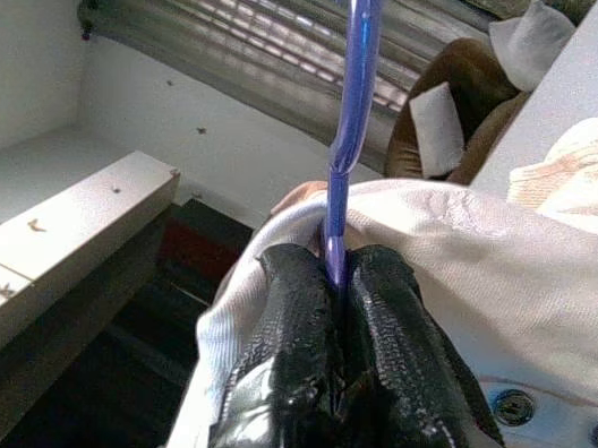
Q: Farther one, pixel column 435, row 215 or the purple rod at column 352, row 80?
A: That's pixel column 435, row 215.
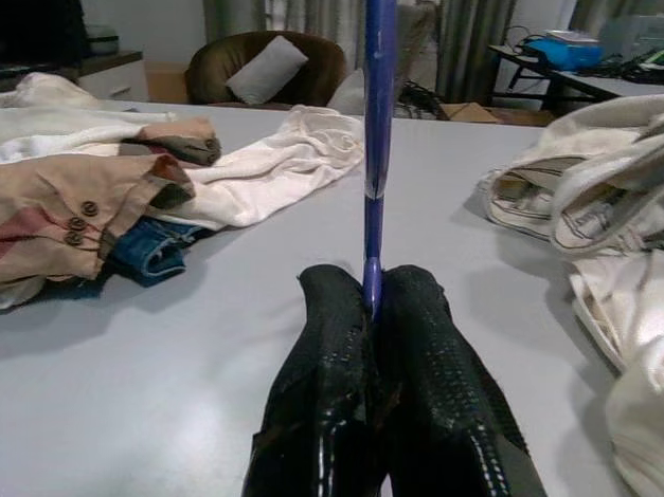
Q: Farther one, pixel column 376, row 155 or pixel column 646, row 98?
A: That's pixel column 646, row 98.
